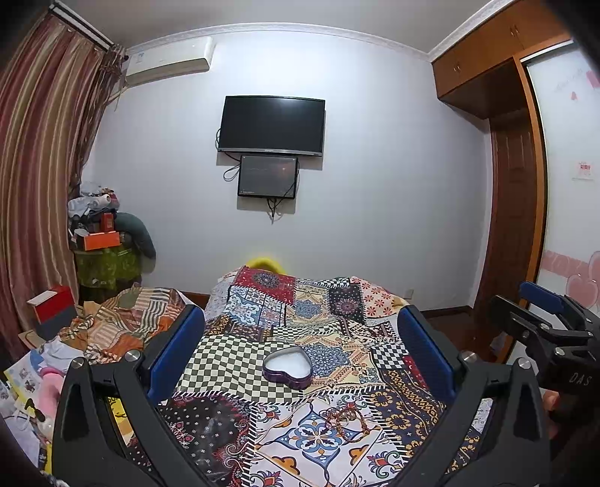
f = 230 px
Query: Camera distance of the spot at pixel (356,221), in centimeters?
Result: About 166.8 cm from the camera.
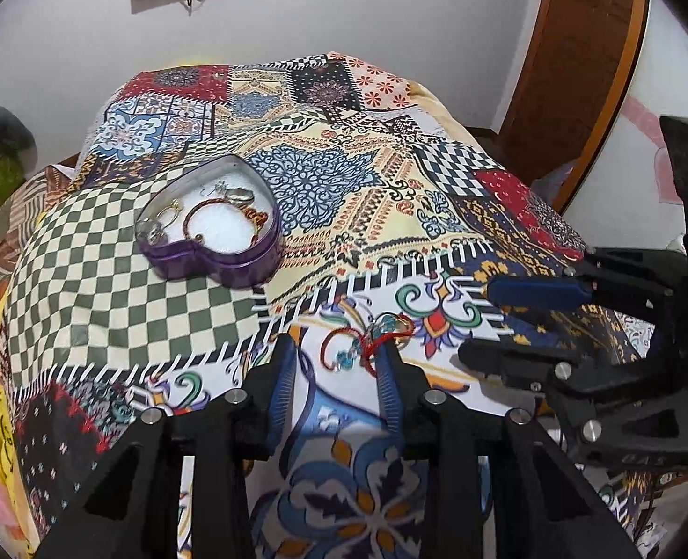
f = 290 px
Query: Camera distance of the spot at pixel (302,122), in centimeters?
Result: About 31.0 cm from the camera.
